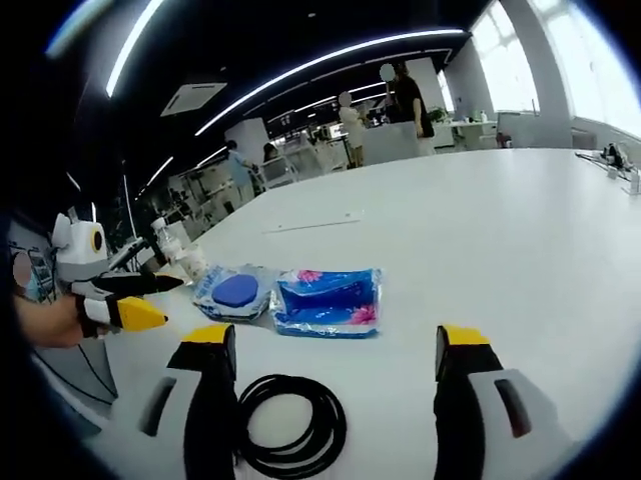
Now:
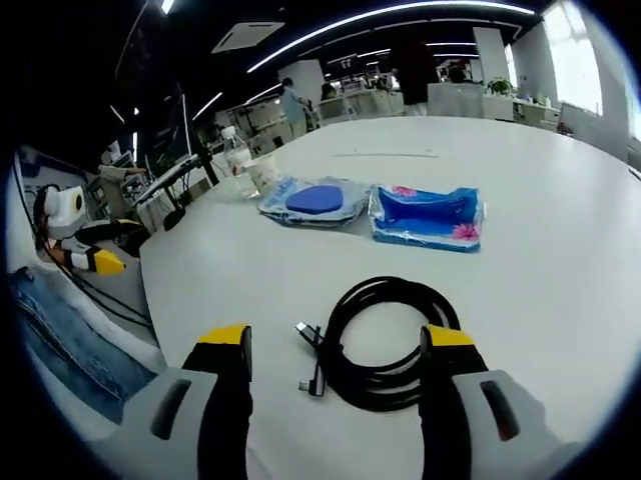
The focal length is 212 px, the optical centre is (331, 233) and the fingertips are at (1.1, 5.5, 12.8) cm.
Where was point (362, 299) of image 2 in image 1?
[258, 395]
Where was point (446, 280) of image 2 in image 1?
[339, 370]
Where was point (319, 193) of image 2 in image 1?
[238, 284]
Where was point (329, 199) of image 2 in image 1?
[245, 291]
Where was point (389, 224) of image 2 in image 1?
[291, 316]
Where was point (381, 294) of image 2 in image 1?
[275, 389]
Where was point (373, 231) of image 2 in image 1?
[275, 326]
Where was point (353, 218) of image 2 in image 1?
[258, 314]
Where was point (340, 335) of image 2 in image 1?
[247, 423]
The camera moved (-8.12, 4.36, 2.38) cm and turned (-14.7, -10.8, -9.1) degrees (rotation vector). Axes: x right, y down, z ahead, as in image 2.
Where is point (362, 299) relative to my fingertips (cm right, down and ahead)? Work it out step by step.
In image 1: (258, 395)
Lens distortion: too large to triangulate
Estimated depth ≈ 17.3 cm
Right of the camera ≈ 2.6 cm
Down from the camera ≈ 5.6 cm
Offset = (right, down, depth) - fingertips = (2.6, 5.6, 17.3) - (1.1, 5.5, 12.8) = (1.5, 0.1, 4.5) cm
Would the fingertips close on that exact spot? no
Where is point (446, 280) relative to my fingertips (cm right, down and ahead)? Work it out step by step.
In image 1: (339, 370)
Lens distortion: too large to triangulate
Estimated depth ≈ 17.2 cm
Right of the camera ≈ 10.6 cm
Down from the camera ≈ 4.4 cm
Offset = (right, down, depth) - fingertips = (10.6, 4.4, 17.2) - (1.1, 5.5, 12.8) = (9.5, -1.1, 4.4) cm
Would the fingertips close on that exact spot? no
